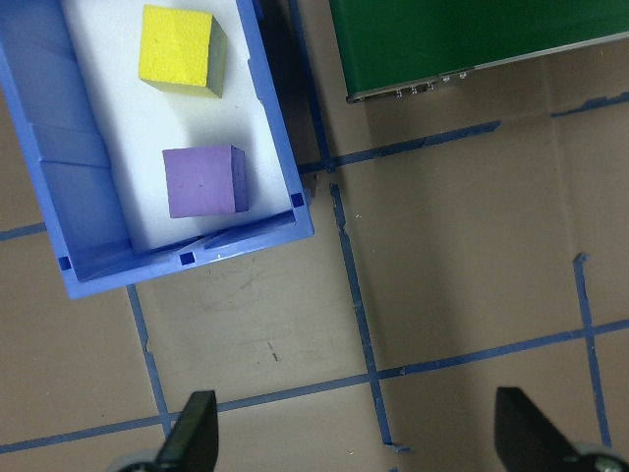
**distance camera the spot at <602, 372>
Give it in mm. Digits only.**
493

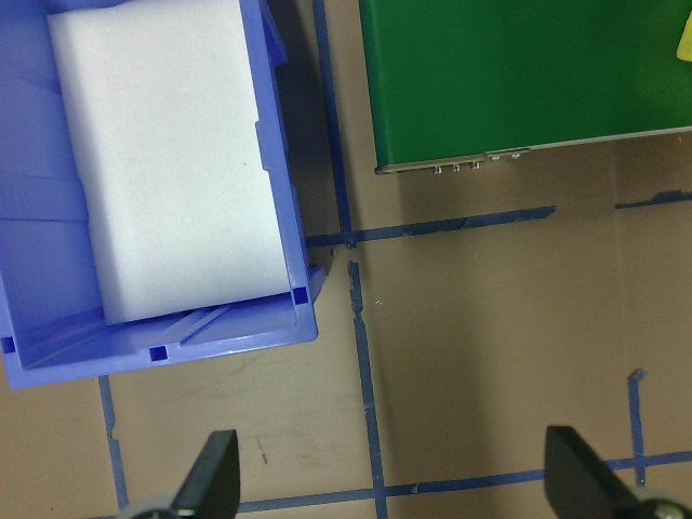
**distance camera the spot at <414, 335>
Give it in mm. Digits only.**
451

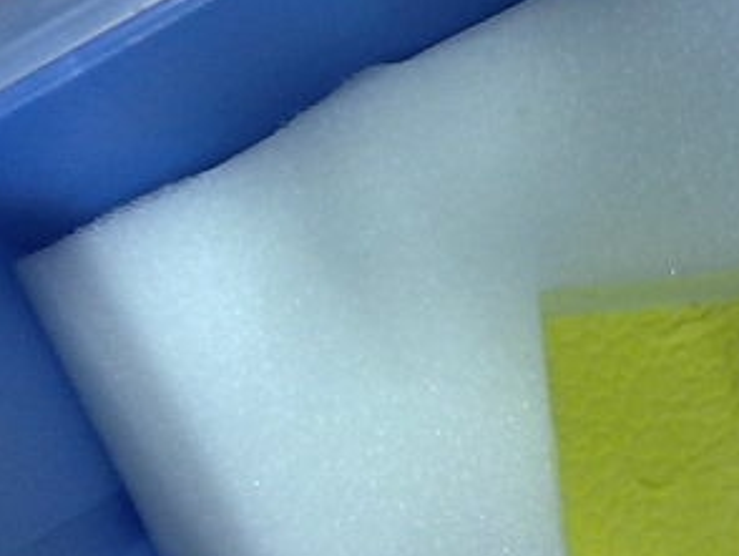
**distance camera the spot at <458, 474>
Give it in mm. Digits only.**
236

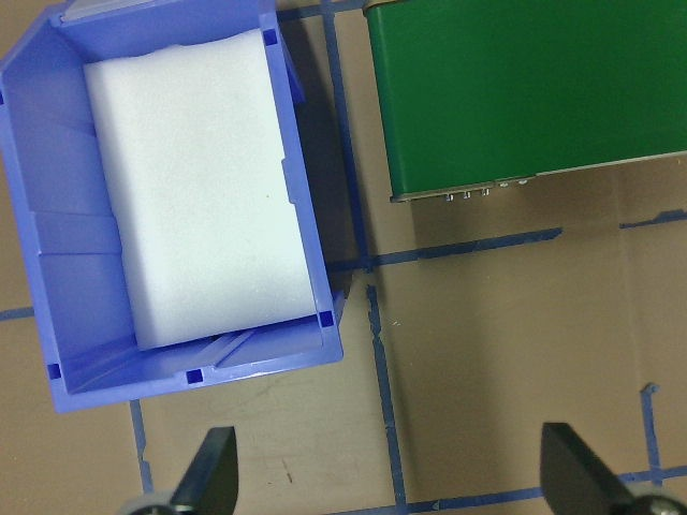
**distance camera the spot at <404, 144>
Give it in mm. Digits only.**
394

